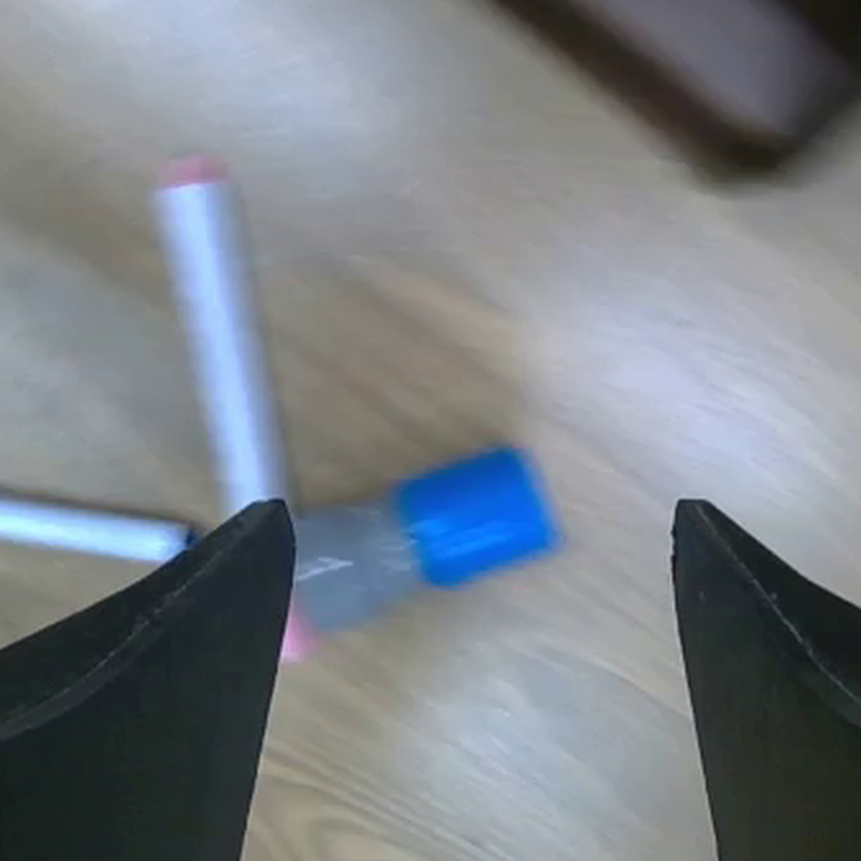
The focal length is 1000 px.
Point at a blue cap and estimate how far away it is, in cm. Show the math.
Location: (475, 515)
Edge pixels: (411, 540), (540, 492)
Size in the image = √((540 − 411)² + (540 − 492)²) = 138 px
Real size ≈ 3.1 cm
Distance = focal length × real size / size in the image = 1000 × 3.1 / 138 = 22.5 cm
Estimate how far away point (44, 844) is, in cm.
7.2
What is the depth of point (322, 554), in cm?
22.7
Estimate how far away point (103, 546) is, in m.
0.24
